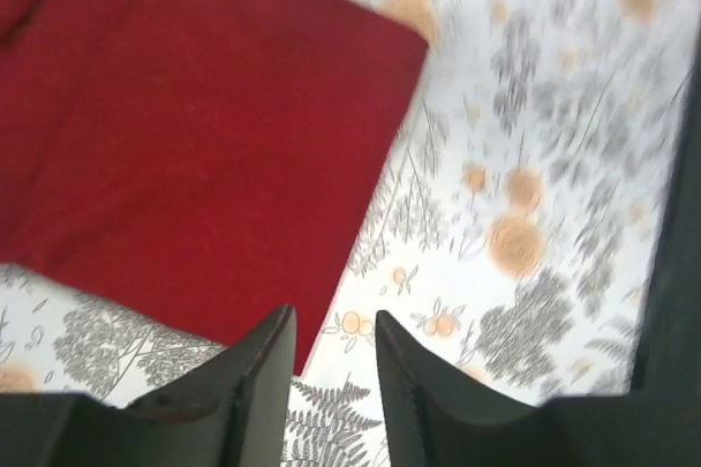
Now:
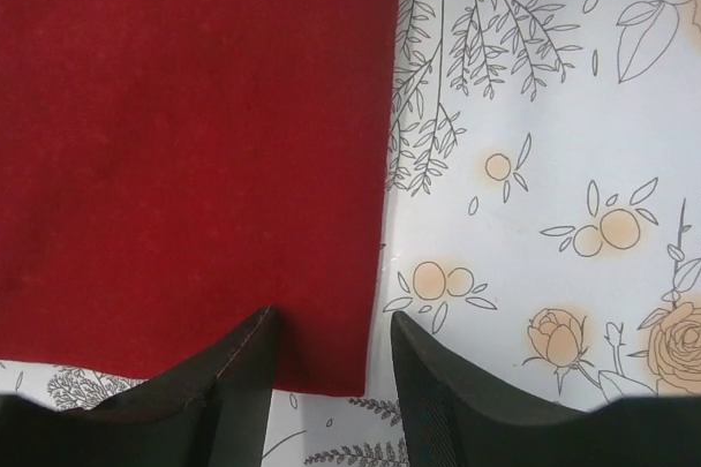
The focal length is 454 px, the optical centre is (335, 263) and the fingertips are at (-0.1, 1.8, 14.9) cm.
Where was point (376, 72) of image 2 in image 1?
[356, 207]
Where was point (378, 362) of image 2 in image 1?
[310, 360]
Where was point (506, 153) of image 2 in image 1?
[405, 271]
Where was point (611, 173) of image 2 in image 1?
[447, 296]
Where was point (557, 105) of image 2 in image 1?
[432, 257]
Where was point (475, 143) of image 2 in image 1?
[392, 260]
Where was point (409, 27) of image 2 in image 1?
[377, 192]
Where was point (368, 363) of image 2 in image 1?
[304, 360]
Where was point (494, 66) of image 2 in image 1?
[410, 227]
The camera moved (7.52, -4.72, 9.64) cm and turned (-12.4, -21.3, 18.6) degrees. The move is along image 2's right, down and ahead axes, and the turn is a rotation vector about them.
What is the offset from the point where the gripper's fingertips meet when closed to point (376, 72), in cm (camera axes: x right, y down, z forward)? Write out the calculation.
Same point in image 1: (356, 207)
Lens distortion: small
Corrected for the turn = (356, 207) rotated by (12.4, 21.3, -18.6) degrees = (500, 59)
Disparity in x = 500 − 376 = 124 px
Pixels from centre = 500 − 335 = 165 px
Depth = (focal length × move right − pixels from centre × move ahead) / disparity = (454 × 7.52 − 165 × 9.64) / 124 = (3414.08 − 1590.6) / 124 = 1823.48 / 124 = 14.7 cm
Right of the camera = (x − centre x) × depth / focal length = (376 − 335) × 14.7 / 454 = 1.3 cm
Down from the camera = (y − centre y) × depth / focal length = (72 − 263) × 14.7 / 454 = -6.2 cm
From the fingertips = (right, down, depth) − fingertips = (1.3, -6.2, 14.7) − (-0.1, 1.8, 14.9) = (1.4, -8.0, -0.2) cm
Is that point where the fingertips would close? no
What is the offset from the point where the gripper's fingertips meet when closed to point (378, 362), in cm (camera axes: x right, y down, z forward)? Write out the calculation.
Same point in image 1: (310, 360)
Lens distortion: small
Corrected for the turn = (310, 360) rotated by (12.4, 21.3, -18.6) degrees = (498, 238)
Disparity in y = 238 − 362 = -124 px
Pixels from centre = 238 − 263 = -25 px
Depth = (focal length × move down − pixels from centre × move ahead) / disparity = (454 × (-4.72) − (-25) × 9.64) / (-124) = (-2142.88 − (-241)) / (-124) = -1901.88 / (-124) = 15.3 cm
Right of the camera = (x − centre x) × depth / focal length = (378 − 335) × 15.3 / 454 = 1.4 cm
Down from the camera = (y − centre y) × depth / focal length = (362 − 263) × 15.3 / 454 = 3.3 cm
From the fingertips = (right, down, depth) − fingertips = (1.4, 3.3, 15.3) − (-0.1, 1.8, 14.9) = (1.5, 1.5, 0.4) cm
Is that point where the fingertips would close? maybe
